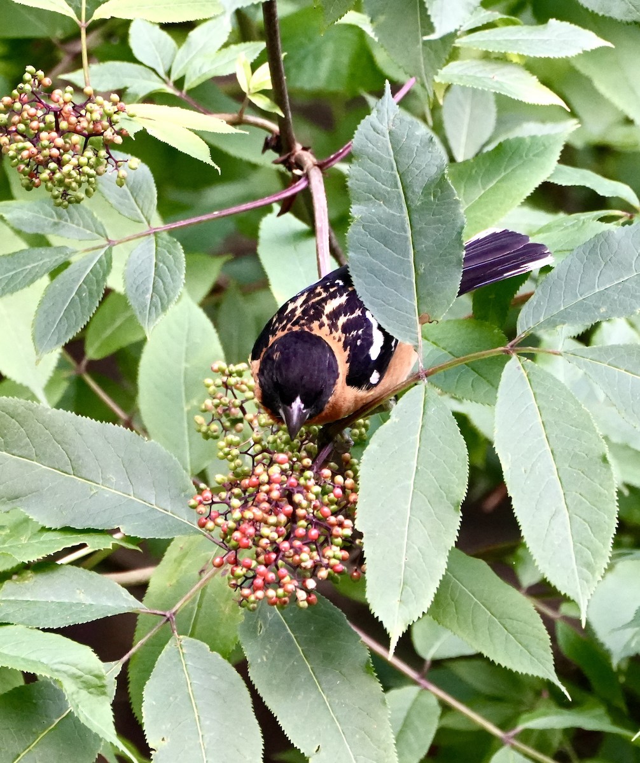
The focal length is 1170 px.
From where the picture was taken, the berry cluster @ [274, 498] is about 49 cm away.
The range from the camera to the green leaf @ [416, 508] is 46 cm.
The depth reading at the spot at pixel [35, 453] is 50 cm.
